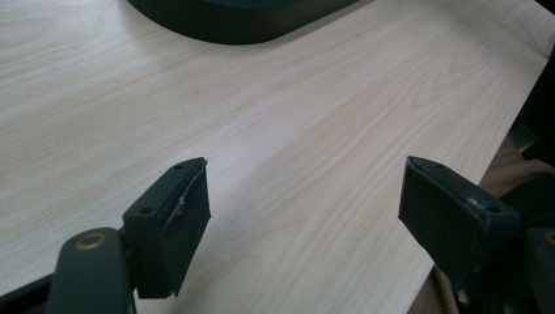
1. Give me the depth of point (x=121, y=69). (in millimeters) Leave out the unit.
162
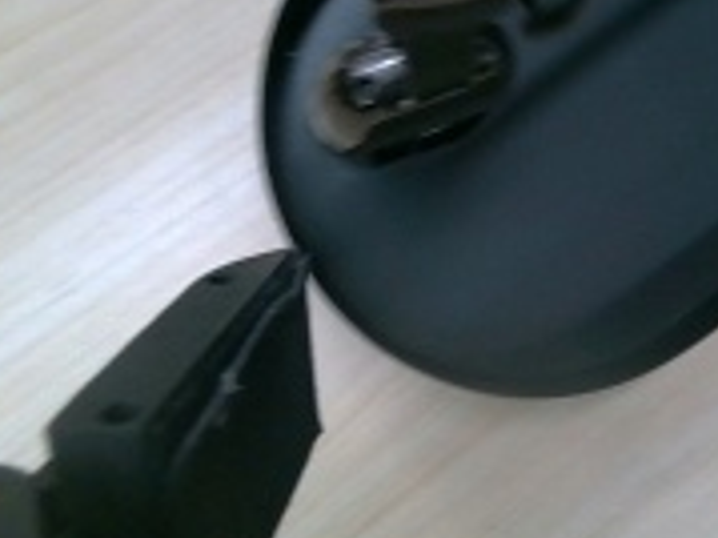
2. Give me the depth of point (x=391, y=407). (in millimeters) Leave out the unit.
265
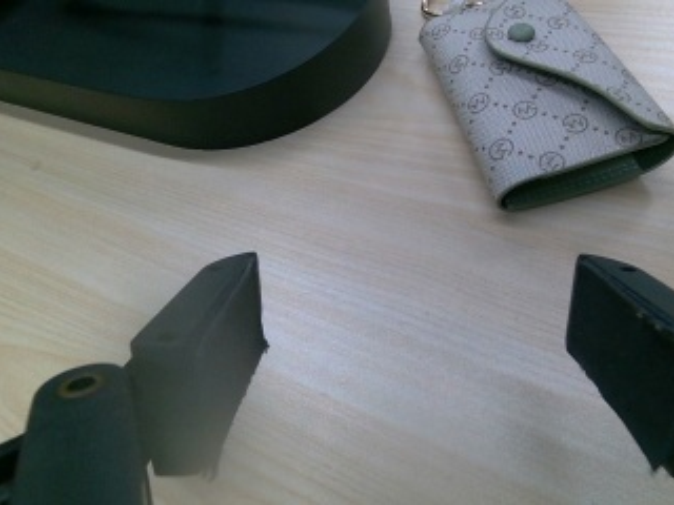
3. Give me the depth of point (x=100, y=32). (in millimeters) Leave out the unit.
291
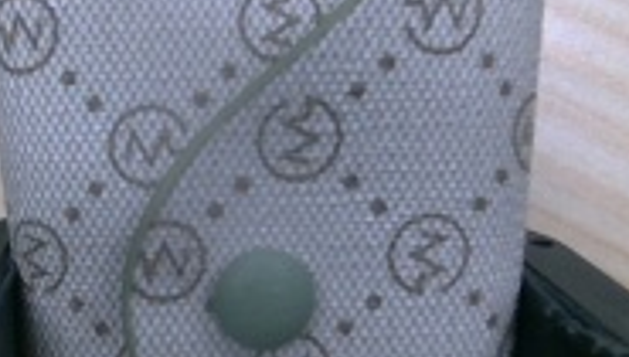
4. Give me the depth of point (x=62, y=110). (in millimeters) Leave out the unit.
73
